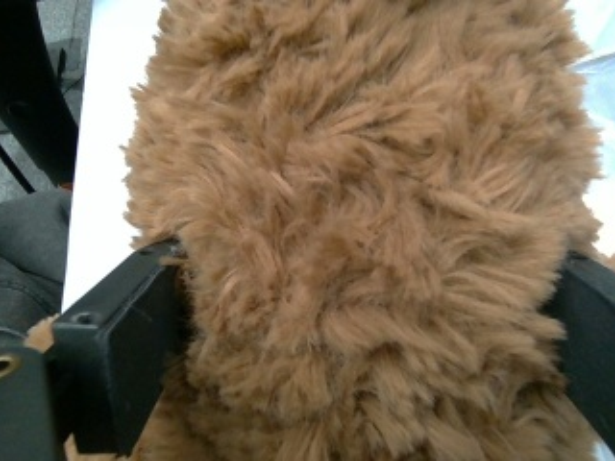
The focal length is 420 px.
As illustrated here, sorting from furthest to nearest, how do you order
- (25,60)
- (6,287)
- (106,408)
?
(25,60) → (6,287) → (106,408)

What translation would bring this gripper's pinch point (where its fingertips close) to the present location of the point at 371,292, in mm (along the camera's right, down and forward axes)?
(1, 5, -38)

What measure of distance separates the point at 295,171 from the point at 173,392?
0.051m

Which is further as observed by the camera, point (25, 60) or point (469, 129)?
point (25, 60)

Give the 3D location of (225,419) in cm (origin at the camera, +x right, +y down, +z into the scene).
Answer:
(-1.6, 3.7, 8.2)

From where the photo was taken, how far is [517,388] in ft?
0.254

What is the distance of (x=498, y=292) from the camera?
0.074 metres

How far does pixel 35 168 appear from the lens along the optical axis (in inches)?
43.57

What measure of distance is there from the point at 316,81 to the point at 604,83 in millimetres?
241

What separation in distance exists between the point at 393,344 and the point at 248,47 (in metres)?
0.064

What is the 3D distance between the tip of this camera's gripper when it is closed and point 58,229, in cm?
29.1

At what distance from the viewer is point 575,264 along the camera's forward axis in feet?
0.258

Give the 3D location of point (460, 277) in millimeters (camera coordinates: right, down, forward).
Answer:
(27, 8, 74)

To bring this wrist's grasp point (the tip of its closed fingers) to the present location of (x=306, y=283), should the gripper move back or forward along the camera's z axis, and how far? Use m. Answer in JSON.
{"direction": "back", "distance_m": 0.037}

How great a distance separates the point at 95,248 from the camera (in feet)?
0.740

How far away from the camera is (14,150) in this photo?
3.747ft

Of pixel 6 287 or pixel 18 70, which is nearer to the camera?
pixel 6 287

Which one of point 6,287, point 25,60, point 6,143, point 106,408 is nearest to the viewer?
point 106,408

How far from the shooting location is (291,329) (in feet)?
0.248

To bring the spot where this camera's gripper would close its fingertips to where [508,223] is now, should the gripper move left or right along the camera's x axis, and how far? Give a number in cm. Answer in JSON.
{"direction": "right", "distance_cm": 2.5}

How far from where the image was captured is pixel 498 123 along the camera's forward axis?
74 millimetres

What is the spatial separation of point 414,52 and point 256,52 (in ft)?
0.099

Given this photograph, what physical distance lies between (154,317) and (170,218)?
0.021 metres

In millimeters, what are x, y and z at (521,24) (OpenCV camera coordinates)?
(41, -40, 79)

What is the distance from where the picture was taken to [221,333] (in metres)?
0.080

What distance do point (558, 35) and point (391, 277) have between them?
0.057 meters

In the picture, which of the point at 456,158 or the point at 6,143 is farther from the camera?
the point at 6,143
